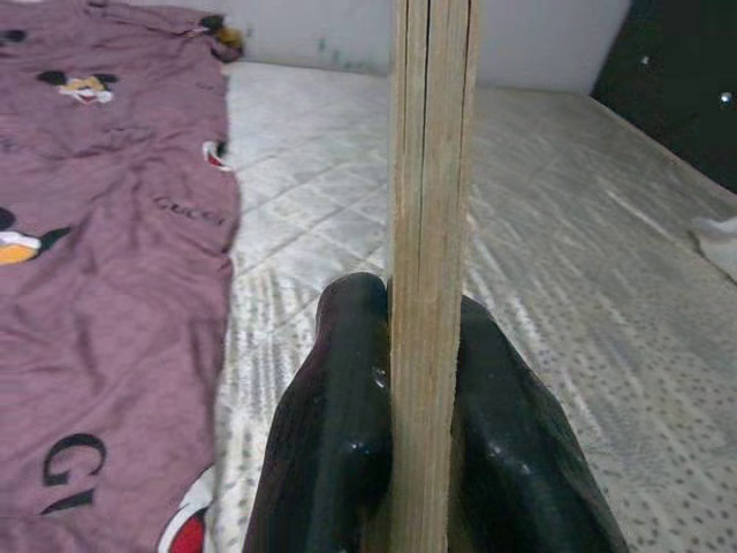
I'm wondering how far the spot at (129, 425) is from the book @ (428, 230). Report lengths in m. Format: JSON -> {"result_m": 0.416}
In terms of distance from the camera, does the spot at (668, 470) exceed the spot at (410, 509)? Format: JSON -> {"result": true}
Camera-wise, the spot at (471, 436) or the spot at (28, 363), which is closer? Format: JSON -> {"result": "spot at (471, 436)"}
